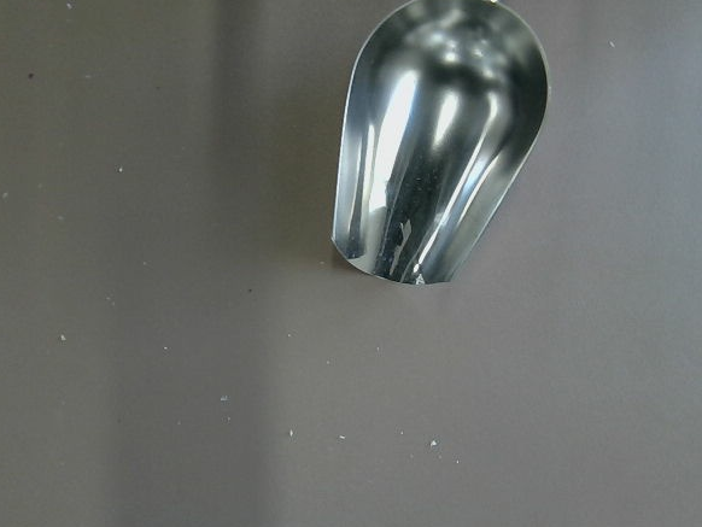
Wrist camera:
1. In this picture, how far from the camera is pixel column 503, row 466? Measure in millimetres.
320
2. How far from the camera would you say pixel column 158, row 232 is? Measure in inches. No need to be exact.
12
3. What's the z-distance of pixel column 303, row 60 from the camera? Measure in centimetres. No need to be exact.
31
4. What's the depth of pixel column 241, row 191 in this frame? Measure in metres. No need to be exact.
0.31
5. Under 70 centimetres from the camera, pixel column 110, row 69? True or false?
True
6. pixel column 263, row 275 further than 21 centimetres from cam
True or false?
True
